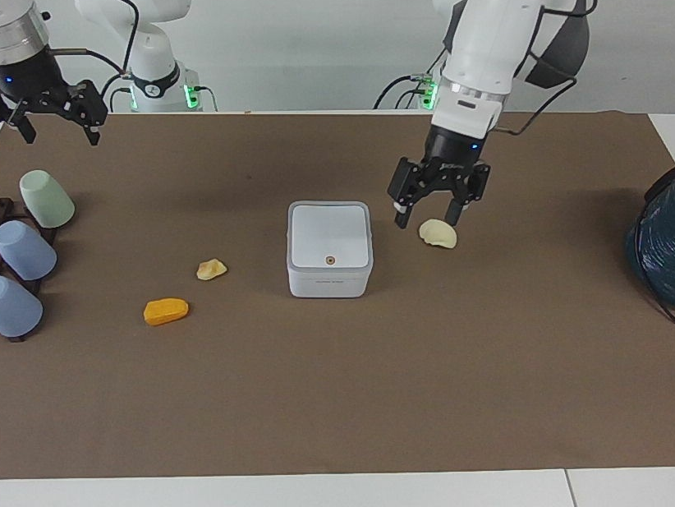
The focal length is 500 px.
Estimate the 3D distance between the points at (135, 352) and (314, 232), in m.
0.379
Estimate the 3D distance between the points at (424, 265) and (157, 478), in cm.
59.6
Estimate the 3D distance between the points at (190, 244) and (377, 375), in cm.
44.5
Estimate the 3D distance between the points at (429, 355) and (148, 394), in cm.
48.9
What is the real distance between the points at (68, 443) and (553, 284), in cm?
90.0
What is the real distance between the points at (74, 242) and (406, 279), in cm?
66.7
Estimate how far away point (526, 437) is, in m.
0.818
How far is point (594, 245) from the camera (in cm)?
103.8
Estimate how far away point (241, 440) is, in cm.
80.7
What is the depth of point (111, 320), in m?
0.920
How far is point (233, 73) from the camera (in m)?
1.926
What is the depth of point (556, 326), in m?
0.929
